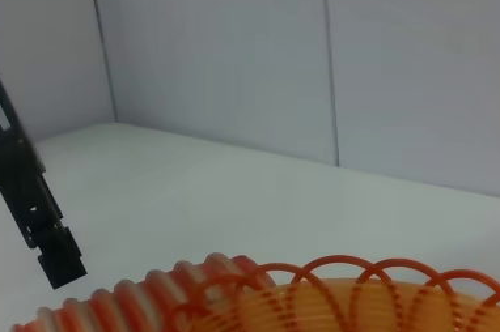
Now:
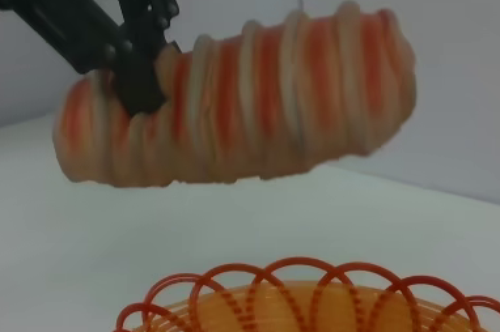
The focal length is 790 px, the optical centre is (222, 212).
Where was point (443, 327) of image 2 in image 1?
[483, 319]
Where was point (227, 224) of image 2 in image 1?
[259, 229]
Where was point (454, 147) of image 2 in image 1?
[483, 147]
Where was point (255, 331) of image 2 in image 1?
[296, 328]
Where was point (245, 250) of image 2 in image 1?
[279, 253]
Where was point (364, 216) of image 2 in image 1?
[395, 217]
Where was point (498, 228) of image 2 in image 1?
out of view
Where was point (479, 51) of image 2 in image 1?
out of view
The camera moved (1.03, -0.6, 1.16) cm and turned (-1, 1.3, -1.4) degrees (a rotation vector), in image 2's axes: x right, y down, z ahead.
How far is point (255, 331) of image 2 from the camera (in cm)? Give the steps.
Match in image 1: (296, 328)
Lens distortion: small
With the camera's turn undone = (296, 328) rotated by (1, -1.3, 1.4) degrees = (275, 315)
Disparity in x = 275 - 255 = 20 px
Pixels from centre = 275 - 222 = 53 px
Depth = (focal length * move right - pixels from centre * move ahead) / disparity = (790 * 1.03 - 53 * 1.16) / 20 = (813.7 - 61.48) / 20 = 752.22 / 20 = 37.6 cm
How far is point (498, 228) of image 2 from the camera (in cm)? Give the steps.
Match in image 1: out of view, so can't triangulate
Depth ≈ 52.5 cm
